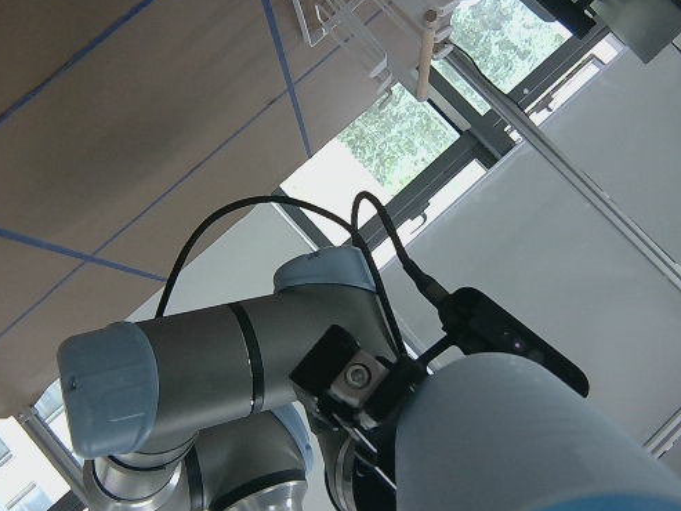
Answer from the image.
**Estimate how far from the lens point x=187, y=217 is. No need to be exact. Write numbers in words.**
One thousand one hundred twenty-two millimetres

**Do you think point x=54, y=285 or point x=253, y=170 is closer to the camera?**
Point x=54, y=285

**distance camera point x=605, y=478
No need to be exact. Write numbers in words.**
One hundred twenty-four millimetres

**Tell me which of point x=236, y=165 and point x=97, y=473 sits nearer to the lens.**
Point x=97, y=473

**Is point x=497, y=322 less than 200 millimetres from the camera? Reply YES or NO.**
NO

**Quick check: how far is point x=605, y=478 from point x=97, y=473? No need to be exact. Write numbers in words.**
Five hundred sixteen millimetres

